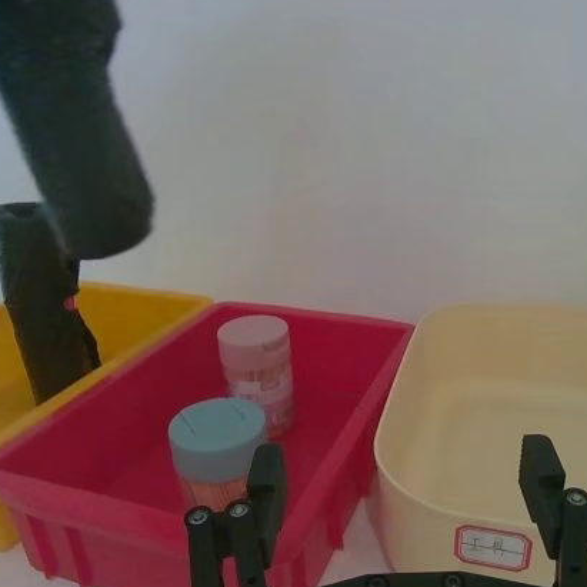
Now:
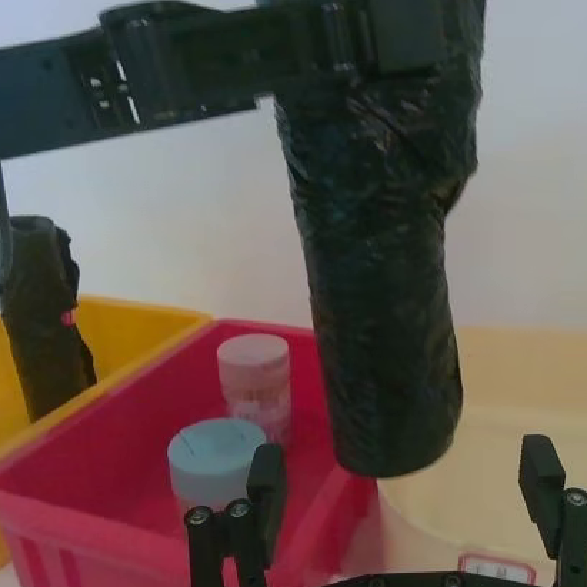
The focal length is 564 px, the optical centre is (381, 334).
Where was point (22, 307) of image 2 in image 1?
[23, 294]
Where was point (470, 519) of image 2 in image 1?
[471, 493]
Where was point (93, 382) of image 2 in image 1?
[97, 365]
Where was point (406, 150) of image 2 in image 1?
moved
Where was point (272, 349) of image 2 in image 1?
[272, 330]
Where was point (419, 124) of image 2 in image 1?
moved
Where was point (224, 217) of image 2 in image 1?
[223, 200]
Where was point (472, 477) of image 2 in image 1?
[473, 453]
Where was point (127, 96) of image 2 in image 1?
moved
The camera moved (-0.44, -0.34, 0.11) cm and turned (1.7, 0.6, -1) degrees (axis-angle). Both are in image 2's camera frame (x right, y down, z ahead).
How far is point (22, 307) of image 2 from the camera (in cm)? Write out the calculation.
Same point in image 1: (23, 294)
Lens distortion: small
With the camera's turn undone = (23, 294) rotated by (-1.7, -0.6, 1) degrees = (16, 304)
Disparity in x = 16 - 22 = -6 px, too small to triangulate
Depth by eye ≈ 38.8 cm
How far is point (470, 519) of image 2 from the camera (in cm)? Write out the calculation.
Same point in image 1: (471, 493)
Lens distortion: small
With the camera's turn undone = (471, 493) rotated by (-1.7, -0.6, 1) degrees = (463, 512)
Disparity in x = 463 - 470 = -7 px, too small to triangulate
Depth by eye ≈ 36.3 cm
